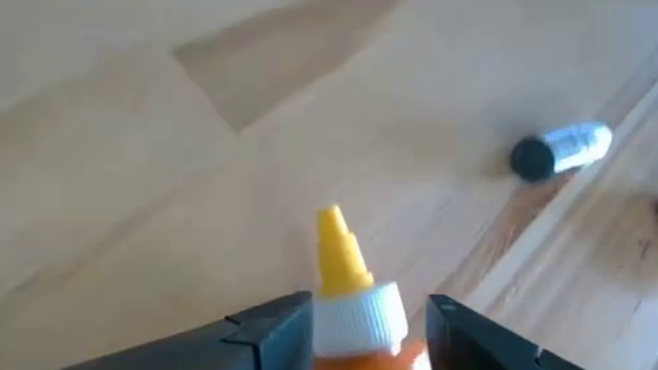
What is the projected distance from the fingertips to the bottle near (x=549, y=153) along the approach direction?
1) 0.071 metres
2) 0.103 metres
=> 1)
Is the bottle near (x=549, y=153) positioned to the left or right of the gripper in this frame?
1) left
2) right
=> 2)
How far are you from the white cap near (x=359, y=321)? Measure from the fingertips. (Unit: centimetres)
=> 0.7 centimetres
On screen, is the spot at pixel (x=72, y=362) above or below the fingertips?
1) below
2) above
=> 1)
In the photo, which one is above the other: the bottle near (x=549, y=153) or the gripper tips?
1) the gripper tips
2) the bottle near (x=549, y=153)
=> 2)
